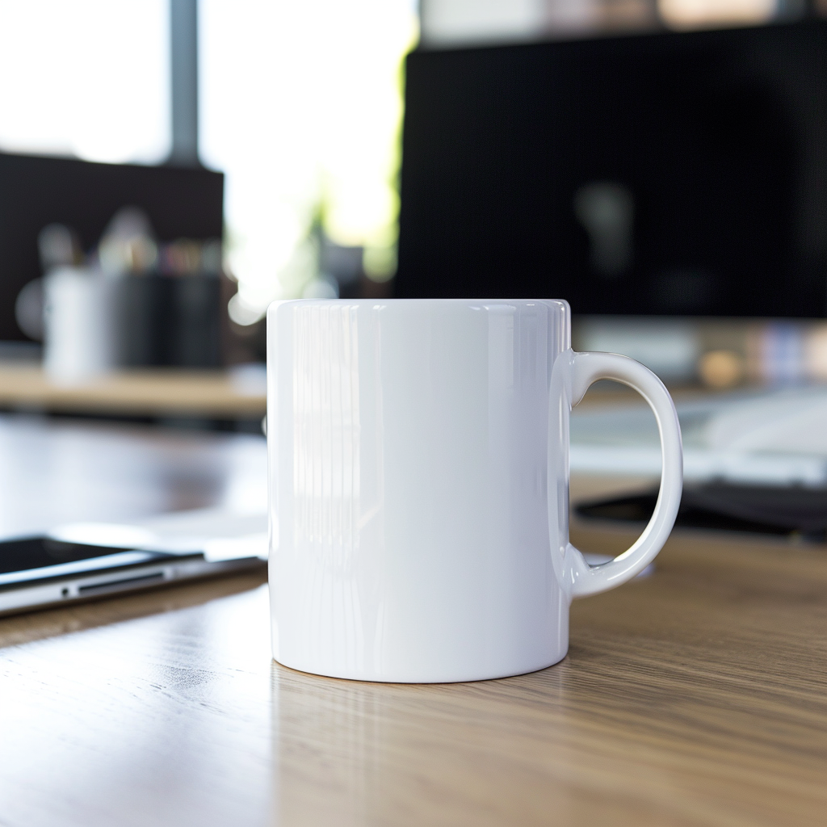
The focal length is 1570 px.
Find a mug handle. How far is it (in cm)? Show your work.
Position in the image: (669, 473)
Edge pixels: (624, 582), (627, 357)
Apparent size = sqrt((627 - 624)^2 + (582 - 357)^2) = 225 px
True size ≈ 6.0 cm
Depth = focal length * true size / apparent size = 1570 * 6.0 / 225 = 41.9 cm
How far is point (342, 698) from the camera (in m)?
0.388
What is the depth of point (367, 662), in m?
0.399
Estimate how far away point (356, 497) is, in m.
0.400
